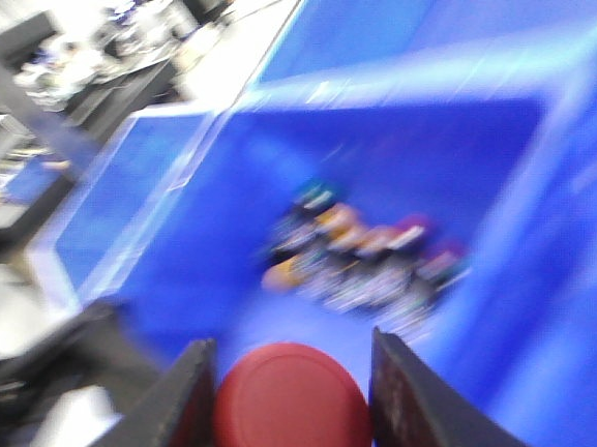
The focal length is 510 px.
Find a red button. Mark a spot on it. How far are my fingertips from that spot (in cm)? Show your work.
Where the fingertips would meet: pixel (294, 375), depth ~ 11.7 cm
Red button: pixel (292, 418), depth ~ 10.5 cm
Forward = object depth - fingertip depth = 10.5 - 11.7 = -1.2 cm
Right of the fingertips ~ -0.1 cm
Down from the fingertips ~ 0.5 cm
Distance = sqrt(forward**2 + right**2 + down**2) = sqrt((-1.2)**2 + (-0.1)**2 + 0.5**2) = 1.3 cm
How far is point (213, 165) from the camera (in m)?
0.56
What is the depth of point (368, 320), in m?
0.44
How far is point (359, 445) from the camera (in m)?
0.11
